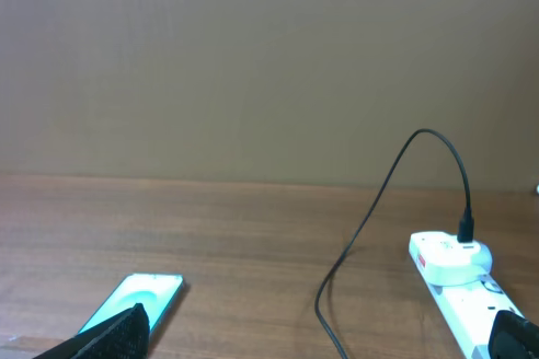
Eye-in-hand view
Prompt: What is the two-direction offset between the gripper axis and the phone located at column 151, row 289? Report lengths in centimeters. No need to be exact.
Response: left by 18; down by 17

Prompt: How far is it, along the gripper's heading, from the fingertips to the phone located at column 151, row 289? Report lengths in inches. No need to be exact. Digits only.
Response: 9

